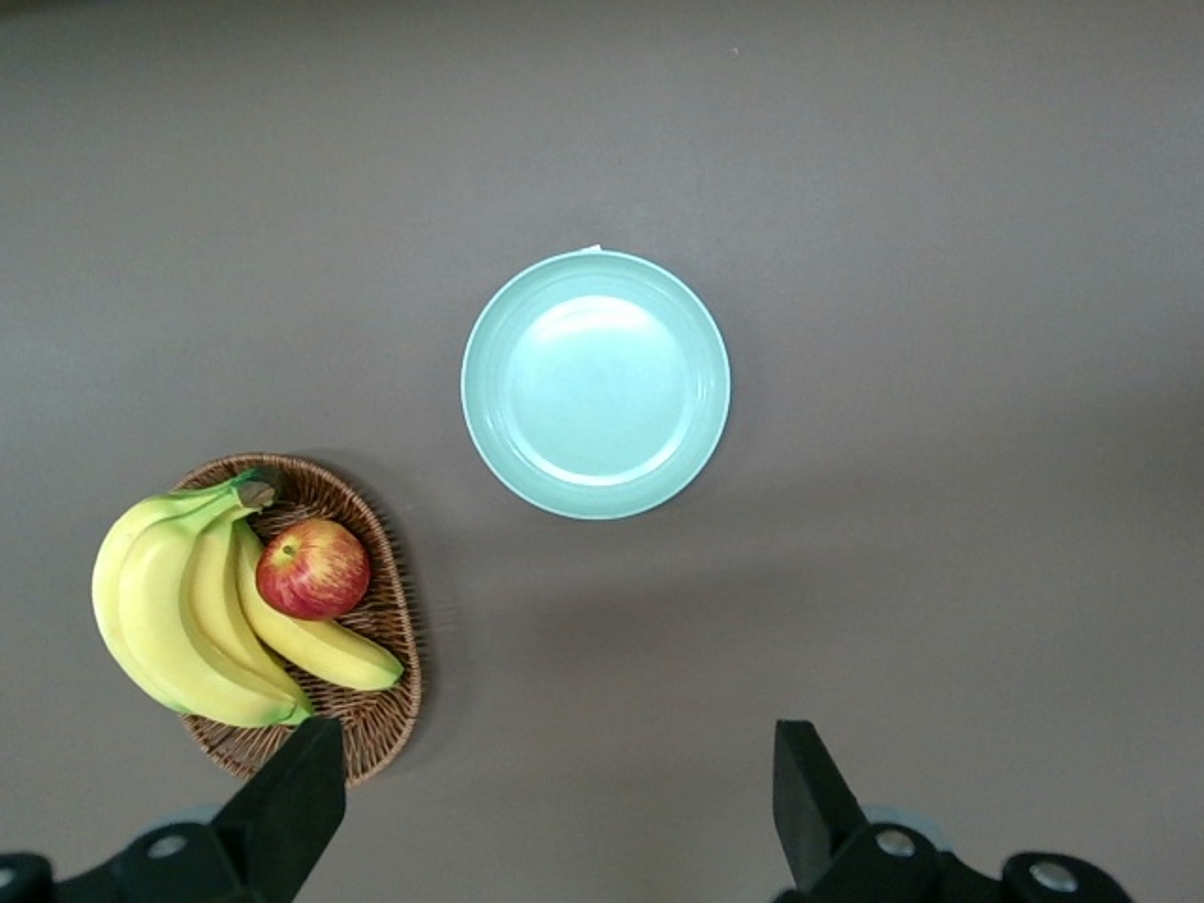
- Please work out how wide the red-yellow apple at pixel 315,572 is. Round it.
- Roughly 7 centimeters.
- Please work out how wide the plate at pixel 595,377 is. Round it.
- Roughly 20 centimeters.
